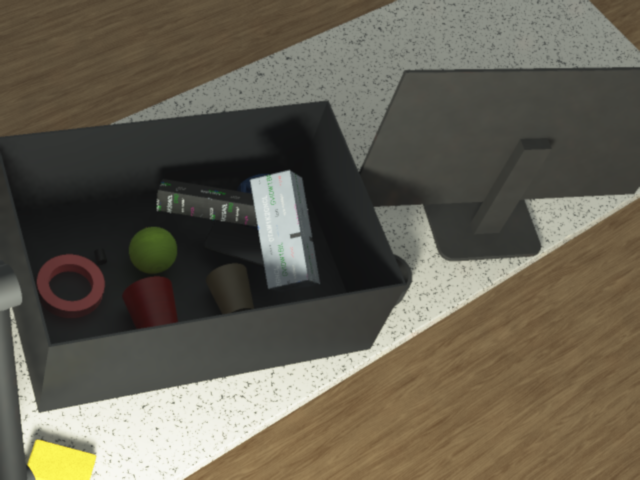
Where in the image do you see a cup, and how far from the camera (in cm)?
(151, 302), 220.2 cm

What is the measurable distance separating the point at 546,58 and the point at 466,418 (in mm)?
974

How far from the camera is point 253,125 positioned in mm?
2353

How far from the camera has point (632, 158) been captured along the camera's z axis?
8.199 feet

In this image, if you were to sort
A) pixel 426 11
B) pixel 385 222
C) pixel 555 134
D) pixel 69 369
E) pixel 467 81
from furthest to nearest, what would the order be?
pixel 426 11, pixel 385 222, pixel 555 134, pixel 467 81, pixel 69 369

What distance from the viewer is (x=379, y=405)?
10.835 ft

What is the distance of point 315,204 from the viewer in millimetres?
2489

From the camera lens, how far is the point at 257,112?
2324 mm

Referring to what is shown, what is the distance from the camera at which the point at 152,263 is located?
7.464 feet

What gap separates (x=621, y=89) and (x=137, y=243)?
0.887 meters

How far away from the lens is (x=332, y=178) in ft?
7.859

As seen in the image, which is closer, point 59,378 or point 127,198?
point 59,378

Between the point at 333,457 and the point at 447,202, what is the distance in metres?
0.951

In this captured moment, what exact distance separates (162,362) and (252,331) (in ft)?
0.505

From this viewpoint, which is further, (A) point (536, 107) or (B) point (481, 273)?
(B) point (481, 273)

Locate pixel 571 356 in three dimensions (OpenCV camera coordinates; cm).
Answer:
(67.9, 31.4, 353.5)

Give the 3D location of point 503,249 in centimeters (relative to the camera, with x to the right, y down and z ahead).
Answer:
(35.7, 1.8, 255.0)

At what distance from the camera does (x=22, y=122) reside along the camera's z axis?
3524 millimetres
